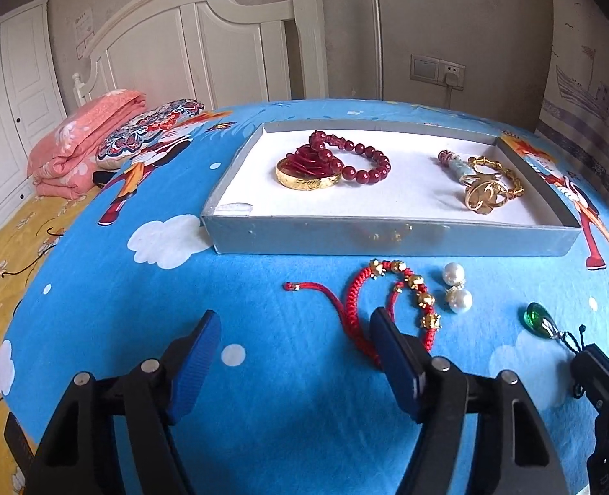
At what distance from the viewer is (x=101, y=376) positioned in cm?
10.3

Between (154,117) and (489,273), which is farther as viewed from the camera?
(154,117)

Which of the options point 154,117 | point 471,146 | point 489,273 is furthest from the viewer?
point 154,117

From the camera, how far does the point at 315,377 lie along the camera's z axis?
10.7 centimetres

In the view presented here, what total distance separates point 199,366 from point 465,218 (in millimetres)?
200

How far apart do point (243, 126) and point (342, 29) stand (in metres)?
0.568

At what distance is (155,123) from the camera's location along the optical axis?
21.39 inches

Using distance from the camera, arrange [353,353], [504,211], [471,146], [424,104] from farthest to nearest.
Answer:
[424,104] → [471,146] → [504,211] → [353,353]

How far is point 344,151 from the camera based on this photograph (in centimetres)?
25.2

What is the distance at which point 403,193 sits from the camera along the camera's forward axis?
0.198m

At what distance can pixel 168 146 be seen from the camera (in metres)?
0.331

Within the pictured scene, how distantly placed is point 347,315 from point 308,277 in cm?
3.4

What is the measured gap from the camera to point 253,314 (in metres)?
0.134

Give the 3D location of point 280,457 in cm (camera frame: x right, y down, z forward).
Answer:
(-0.9, 8.8, 8.1)

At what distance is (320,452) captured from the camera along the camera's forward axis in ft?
0.271

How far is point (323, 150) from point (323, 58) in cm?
65.5

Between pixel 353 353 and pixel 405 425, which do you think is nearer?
pixel 405 425

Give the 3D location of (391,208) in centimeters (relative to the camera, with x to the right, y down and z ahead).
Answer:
(6.6, -2.9, 18.6)

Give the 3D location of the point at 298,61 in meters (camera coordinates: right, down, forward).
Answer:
(-0.014, -0.584, 0.663)

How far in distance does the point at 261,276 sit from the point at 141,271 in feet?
0.305

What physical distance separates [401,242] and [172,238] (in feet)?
0.541

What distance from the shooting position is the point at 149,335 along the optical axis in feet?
0.410

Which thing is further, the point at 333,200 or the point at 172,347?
the point at 333,200
